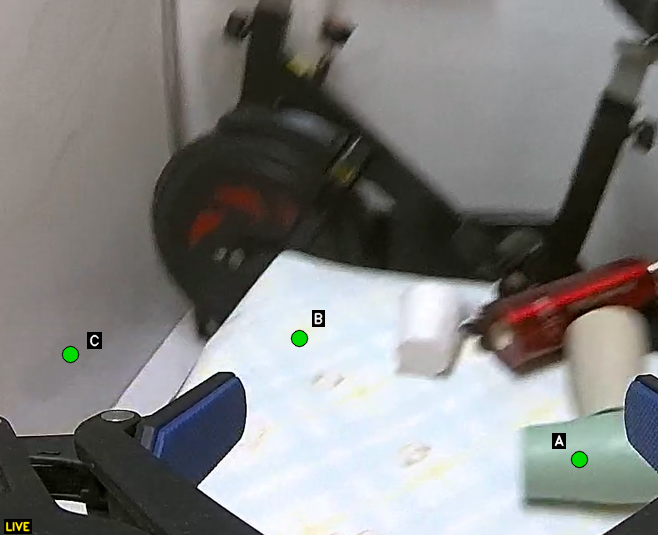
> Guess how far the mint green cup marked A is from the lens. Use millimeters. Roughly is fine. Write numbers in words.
three hundred sixty-eight millimetres
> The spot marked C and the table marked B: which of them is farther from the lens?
the spot marked C
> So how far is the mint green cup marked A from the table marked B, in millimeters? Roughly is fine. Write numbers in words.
three hundred twenty-nine millimetres
